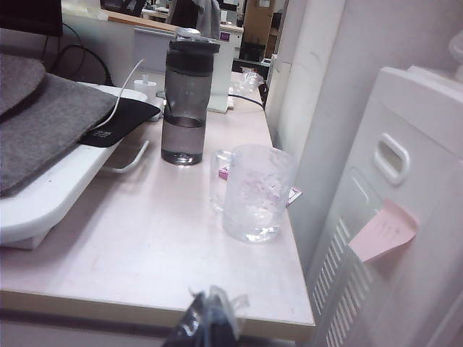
In camera coordinates, the white tray at pixel (45,199) has a depth of 12.5 inches.
A string stretched from the white tray at pixel (45,199) to the dark grey flask at pixel (186,101) would measure 10.1 inches.
Based on the photo, the length of the dark grey flask at pixel (186,101) is estimated at 7.7 inches.
The breadth of the dark grey flask at pixel (186,101) is about 2.6 inches.
